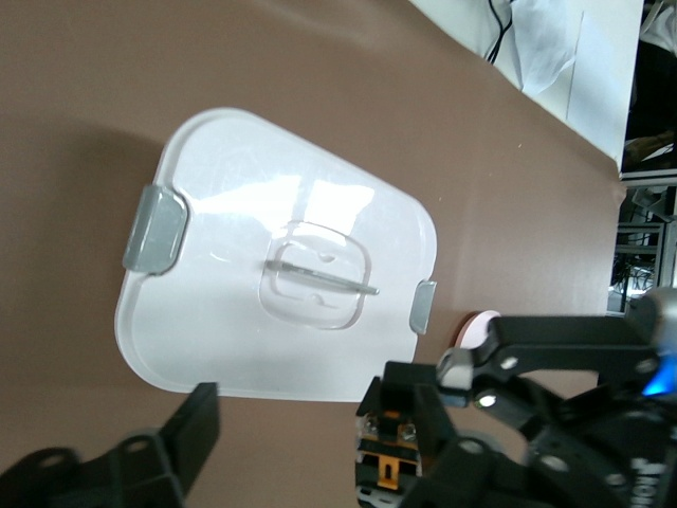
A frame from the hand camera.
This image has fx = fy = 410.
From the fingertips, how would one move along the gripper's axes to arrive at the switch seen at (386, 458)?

right 31 millimeters, down 30 millimeters, forward 18 millimeters

